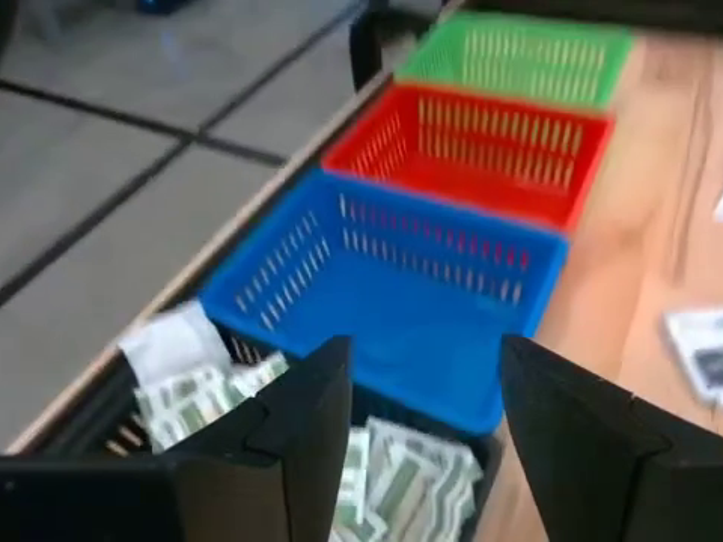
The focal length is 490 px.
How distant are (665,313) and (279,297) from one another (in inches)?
8.57

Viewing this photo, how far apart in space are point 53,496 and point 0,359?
1.738 metres

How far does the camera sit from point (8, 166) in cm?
214.3

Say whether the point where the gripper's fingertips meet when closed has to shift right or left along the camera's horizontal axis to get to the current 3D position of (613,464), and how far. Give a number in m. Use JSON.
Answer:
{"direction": "right", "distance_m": 0.018}

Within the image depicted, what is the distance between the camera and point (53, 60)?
2.808 meters

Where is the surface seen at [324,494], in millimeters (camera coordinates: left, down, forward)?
(6, 36, 79)

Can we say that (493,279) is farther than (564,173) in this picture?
No

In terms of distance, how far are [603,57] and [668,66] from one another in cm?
10.6

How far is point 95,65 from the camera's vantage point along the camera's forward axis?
2.707 metres

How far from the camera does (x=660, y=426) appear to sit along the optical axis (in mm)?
63

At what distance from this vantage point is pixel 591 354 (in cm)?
25.4

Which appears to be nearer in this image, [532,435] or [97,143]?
[532,435]

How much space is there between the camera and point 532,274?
9.98 inches

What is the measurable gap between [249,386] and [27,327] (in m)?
1.604

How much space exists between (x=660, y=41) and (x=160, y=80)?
2513 millimetres

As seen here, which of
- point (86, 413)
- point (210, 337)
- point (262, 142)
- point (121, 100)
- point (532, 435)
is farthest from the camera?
point (121, 100)

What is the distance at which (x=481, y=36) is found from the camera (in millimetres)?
416

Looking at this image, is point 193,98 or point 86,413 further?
point 193,98

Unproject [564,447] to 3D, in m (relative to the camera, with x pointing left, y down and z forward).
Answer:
(-0.032, 0.028, 0.075)

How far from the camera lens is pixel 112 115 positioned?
7.604 ft

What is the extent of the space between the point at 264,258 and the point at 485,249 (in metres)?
0.121

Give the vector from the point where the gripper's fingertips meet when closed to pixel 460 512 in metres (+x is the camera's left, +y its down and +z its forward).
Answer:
(-0.018, 0.061, 0.052)

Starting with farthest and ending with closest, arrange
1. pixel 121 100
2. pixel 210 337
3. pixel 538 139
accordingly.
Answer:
pixel 121 100, pixel 538 139, pixel 210 337

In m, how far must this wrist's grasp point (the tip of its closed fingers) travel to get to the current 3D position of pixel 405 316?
0.174

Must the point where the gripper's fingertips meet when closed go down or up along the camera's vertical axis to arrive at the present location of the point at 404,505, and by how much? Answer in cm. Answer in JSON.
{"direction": "down", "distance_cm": 6.8}

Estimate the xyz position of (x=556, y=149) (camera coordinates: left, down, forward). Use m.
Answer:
(-0.131, -0.082, 0.322)

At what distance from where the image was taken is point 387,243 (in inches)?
11.79
